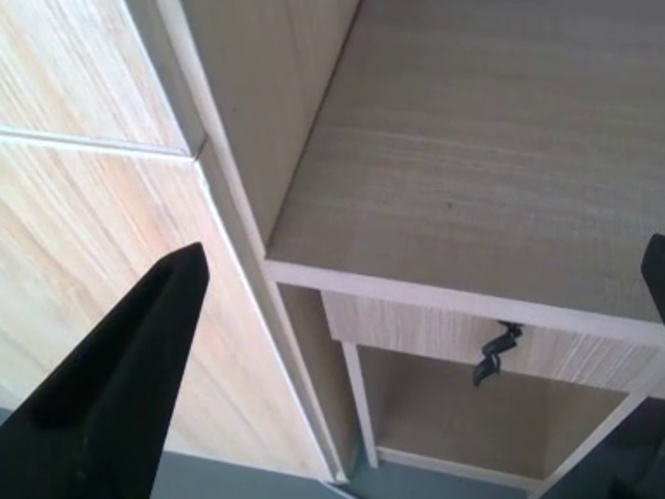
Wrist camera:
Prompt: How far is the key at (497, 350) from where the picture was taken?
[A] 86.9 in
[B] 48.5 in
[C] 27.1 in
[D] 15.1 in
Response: D

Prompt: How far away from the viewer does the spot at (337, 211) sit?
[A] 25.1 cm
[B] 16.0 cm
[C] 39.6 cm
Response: C

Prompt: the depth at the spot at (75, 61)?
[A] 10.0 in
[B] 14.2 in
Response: A

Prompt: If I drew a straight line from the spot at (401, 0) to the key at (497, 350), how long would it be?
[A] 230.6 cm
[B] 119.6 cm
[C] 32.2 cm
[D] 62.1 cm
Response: C

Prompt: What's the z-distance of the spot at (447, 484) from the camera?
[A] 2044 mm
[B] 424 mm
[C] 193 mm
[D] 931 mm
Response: D

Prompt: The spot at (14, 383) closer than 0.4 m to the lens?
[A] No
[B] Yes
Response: A

